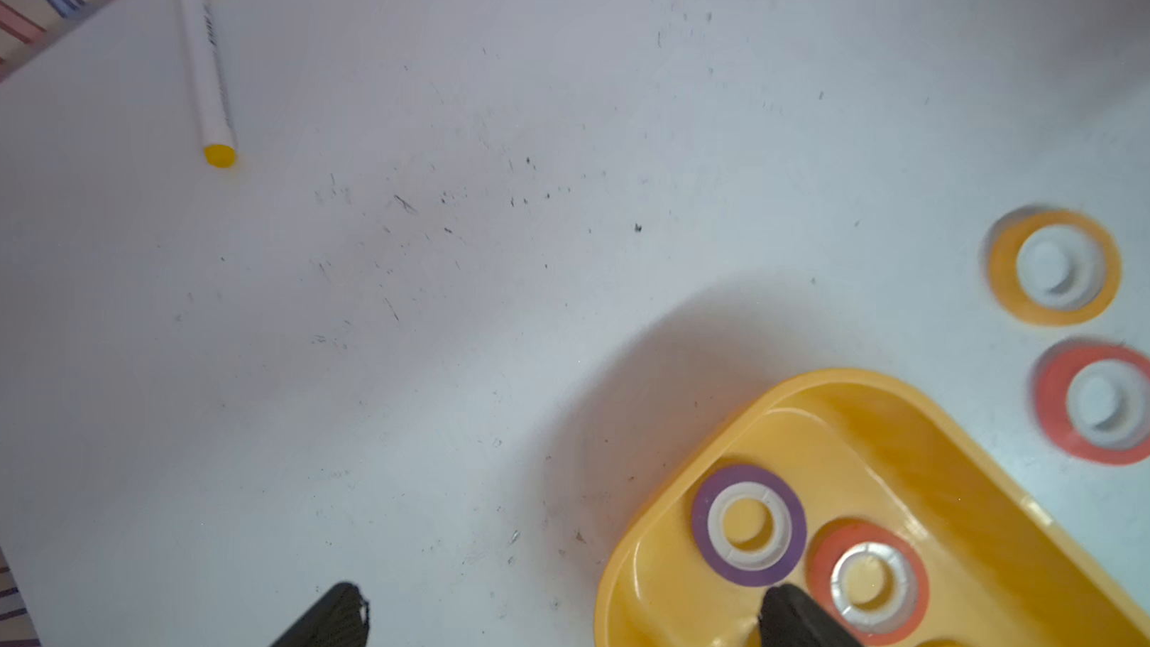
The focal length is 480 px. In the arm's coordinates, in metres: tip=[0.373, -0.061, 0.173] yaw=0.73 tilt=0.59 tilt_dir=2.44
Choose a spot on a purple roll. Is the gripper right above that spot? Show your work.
Purple roll: at (759, 567)
Where the gripper would land: (587, 480)
Error right in the image ≈ 0.084 m
Error up in the image ≈ -0.036 m
Image right, in the arm's axes = (cos(yaw), sin(yaw)) = (cos(0.73), sin(0.73)) = (0.745, 0.667)
Image up, in the arm's axes = (-sin(yaw), cos(yaw)) = (-0.667, 0.745)
Move = error right × image right + error up × image up = 0.084 × (0.745, 0.667) + (-0.036) × (-0.667, 0.745) = (0.087, 0.029) m
Target = tip + move = (0.373, -0.061) + (0.087, 0.029) = (0.460, -0.032) m
Length of the move = √(0.087² + 0.029²) = 0.092 m
Lined up (within 0.02 m)? 0.092 ≥ 0.02, so no
